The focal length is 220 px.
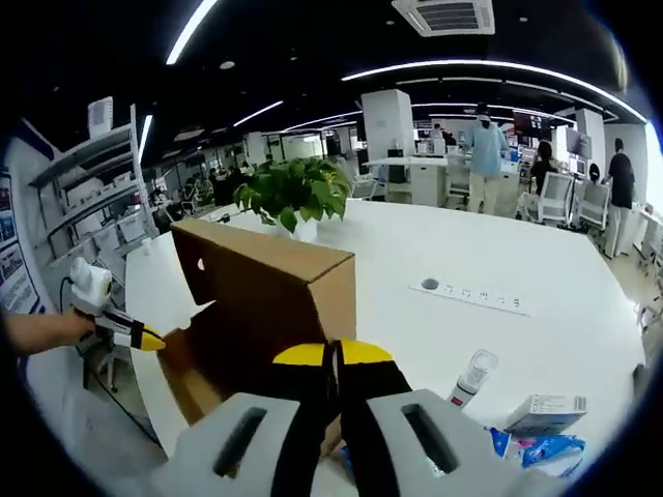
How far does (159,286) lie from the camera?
1.931 feet

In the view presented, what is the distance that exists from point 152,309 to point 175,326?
167 mm

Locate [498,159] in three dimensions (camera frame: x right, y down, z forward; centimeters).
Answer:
(185.6, -94.7, 178.0)

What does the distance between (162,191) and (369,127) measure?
5.780 m

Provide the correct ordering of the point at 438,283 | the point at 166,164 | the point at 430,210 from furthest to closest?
the point at 166,164 > the point at 430,210 > the point at 438,283

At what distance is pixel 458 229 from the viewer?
68.1 centimetres

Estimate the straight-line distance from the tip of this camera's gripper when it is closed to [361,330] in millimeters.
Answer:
263

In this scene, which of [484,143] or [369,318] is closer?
[369,318]

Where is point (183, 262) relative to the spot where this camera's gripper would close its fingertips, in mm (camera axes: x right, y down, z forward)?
(-247, -27, 161)

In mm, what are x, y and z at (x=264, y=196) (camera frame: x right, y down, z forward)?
(-200, -143, 612)

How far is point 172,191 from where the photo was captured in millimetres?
4656

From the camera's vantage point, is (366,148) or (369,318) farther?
(366,148)

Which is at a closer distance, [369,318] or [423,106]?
[369,318]

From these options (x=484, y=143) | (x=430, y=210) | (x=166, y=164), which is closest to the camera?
(x=430, y=210)

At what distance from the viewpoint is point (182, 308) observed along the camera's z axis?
0.473 meters

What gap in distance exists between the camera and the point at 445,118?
4.957 m

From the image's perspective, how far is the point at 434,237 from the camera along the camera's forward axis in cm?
65.4

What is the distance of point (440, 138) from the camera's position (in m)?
4.293

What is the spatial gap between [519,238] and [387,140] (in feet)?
16.658

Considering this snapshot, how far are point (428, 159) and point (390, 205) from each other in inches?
103.08

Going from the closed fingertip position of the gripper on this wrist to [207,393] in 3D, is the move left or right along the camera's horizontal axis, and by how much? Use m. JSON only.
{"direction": "left", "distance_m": 0.215}

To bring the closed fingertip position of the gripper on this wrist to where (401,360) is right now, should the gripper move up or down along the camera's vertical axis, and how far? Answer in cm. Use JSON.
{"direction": "down", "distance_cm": 12.7}

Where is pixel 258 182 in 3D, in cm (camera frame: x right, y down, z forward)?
(-21.3, -17.8, 58.5)

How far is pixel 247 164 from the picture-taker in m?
5.636

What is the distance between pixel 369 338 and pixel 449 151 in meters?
5.220

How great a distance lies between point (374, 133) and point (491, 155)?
3.753 meters

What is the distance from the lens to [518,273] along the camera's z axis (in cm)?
40.3
